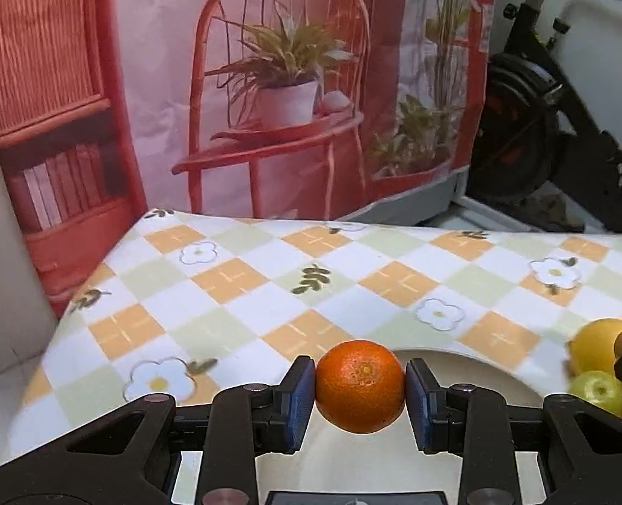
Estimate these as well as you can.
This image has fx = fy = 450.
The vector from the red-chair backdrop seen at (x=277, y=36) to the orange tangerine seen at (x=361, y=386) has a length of 0.744 meters.
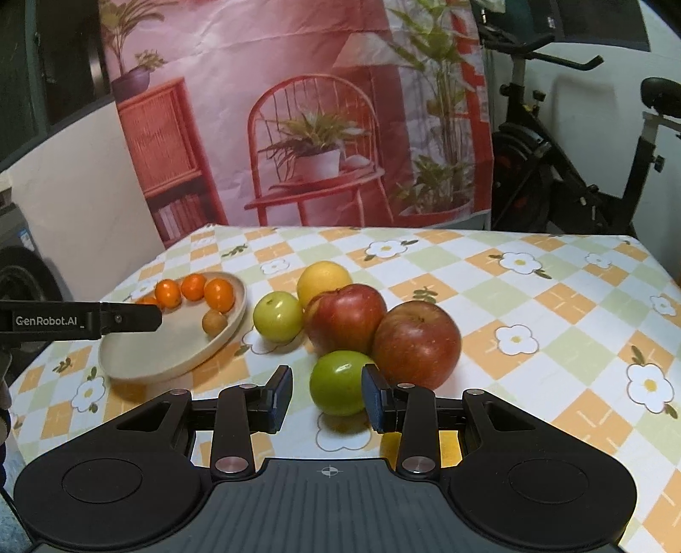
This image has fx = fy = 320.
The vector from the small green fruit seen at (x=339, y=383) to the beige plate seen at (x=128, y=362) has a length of 0.261 meters.
